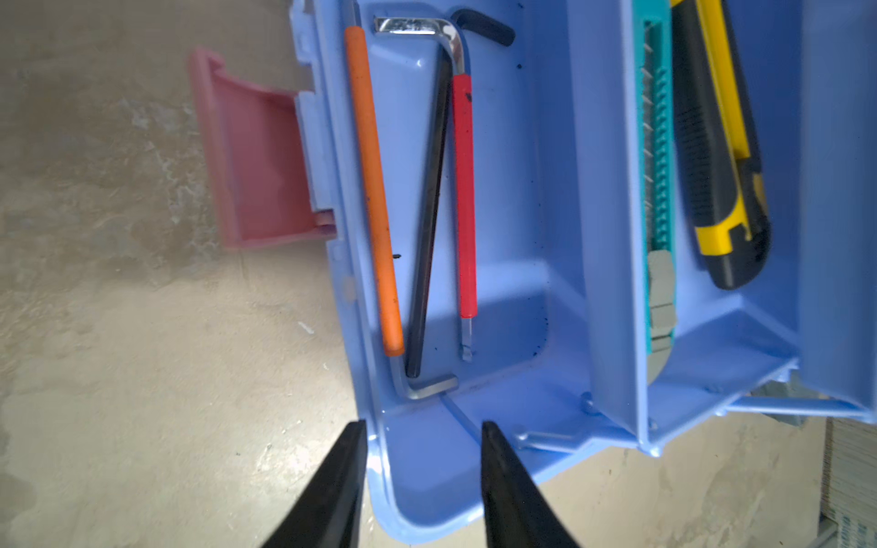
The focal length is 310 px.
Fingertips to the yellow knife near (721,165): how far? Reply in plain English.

Right now, the yellow knife near (721,165) is 16.9cm from the gripper tips.

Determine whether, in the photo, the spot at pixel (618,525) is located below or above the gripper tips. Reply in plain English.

In the photo, the spot at pixel (618,525) is below the gripper tips.

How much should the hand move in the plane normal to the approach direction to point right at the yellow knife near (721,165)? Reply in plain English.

The in-plane displacement from the gripper axis to the yellow knife near (721,165) amounts to 13.6cm right and 6.3cm up.

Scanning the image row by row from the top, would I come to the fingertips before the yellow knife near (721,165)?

No.

